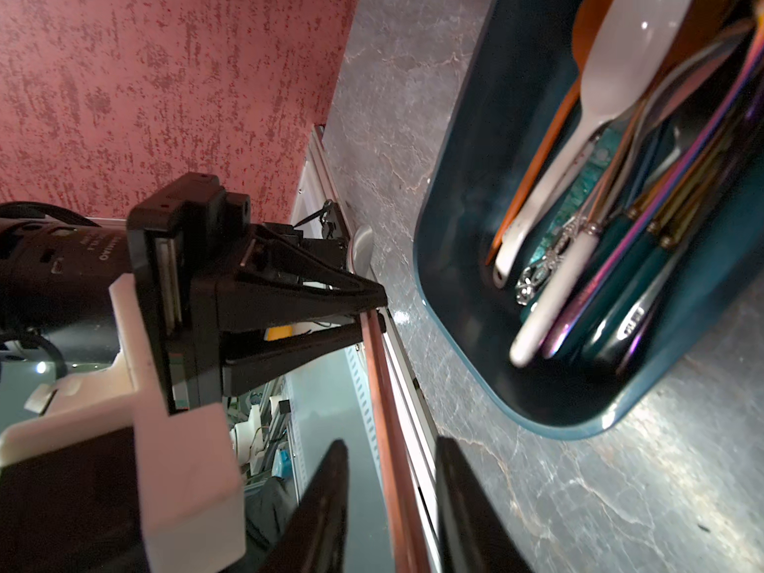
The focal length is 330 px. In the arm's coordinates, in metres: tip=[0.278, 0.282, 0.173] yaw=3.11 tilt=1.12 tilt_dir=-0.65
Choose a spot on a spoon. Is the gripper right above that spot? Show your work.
Spoon: at (650, 6)
Going straight down, the gripper lands at: (391, 460)
Gap right in the image ~ 0.023 m
Gap up in the image ~ 0.168 m
Image right, in the arm's axes = (cos(yaw), sin(yaw)) = (cos(3.11), sin(3.11)) = (-1.000, 0.032)
Image up, in the arm's axes = (-sin(yaw), cos(yaw)) = (-0.032, -1.000)
Move = gap right * image right + gap up * image up = 0.023 * (-1.000, 0.032) + 0.168 * (-0.032, -1.000) = (-0.028, -0.167) m
Goal = tip + move = (0.278, 0.282) + (-0.028, -0.167) = (0.250, 0.115) m
Length of the move = sqrt((-0.028)**2 + (-0.167)**2) = 0.169 m
Lined up (within 0.02 m)? 0.169 >= 0.02, so no
